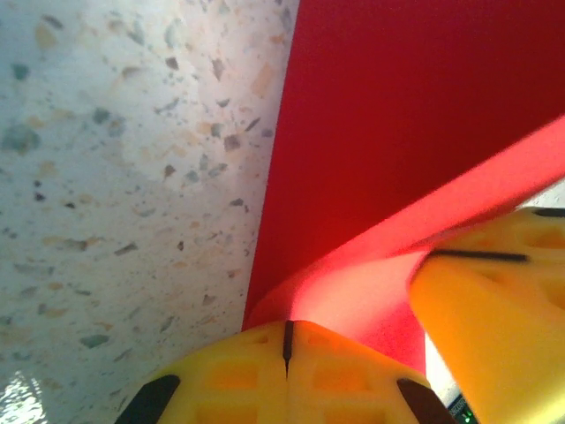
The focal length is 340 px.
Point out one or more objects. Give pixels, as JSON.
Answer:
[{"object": "paper", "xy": [397, 115]}]

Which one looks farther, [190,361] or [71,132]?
[190,361]

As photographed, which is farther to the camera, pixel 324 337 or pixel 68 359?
pixel 324 337

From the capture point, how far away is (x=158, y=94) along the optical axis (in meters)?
0.047

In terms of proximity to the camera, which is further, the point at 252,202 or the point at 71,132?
the point at 252,202

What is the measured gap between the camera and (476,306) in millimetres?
73

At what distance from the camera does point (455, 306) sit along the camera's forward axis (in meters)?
0.078

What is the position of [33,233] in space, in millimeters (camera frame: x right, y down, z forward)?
(-33, 3, 45)

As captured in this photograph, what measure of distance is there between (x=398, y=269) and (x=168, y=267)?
0.185ft

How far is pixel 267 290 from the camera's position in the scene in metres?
0.073

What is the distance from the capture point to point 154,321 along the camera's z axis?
0.064m

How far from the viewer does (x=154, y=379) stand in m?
0.062

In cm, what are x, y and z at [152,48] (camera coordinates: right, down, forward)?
(-1.7, -2.1, 4.5)

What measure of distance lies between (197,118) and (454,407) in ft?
1.486

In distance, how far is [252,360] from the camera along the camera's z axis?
70 millimetres

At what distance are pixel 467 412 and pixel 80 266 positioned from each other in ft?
1.556

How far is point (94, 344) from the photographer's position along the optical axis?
58 mm

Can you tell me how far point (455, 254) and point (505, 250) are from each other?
0.011 metres
